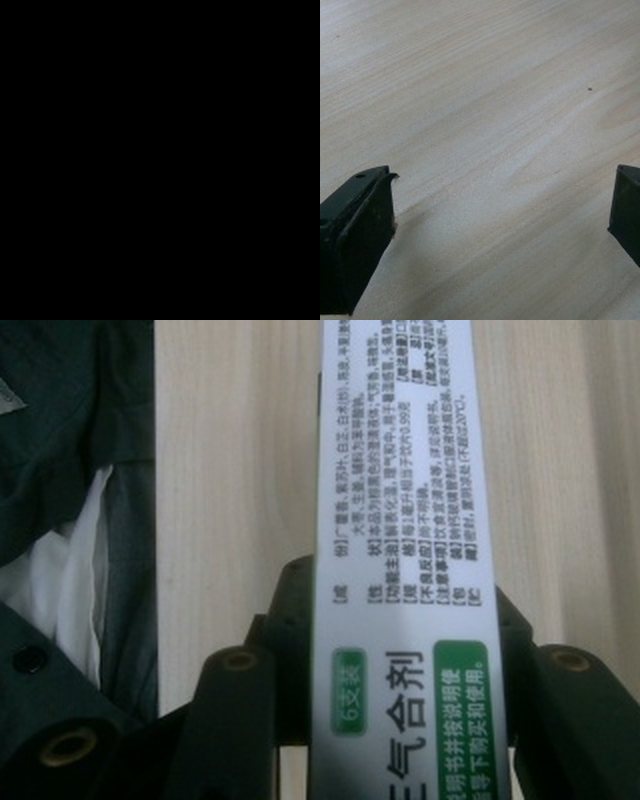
lens-to-green-and-white box at (408, 561) distance (millimetres) = 75
more distant of pixel (617, 565) / pixel (357, 541) = pixel (617, 565)
true distance the green-and-white box at (408, 561) to pixel (377, 432) (millimetres) = 26
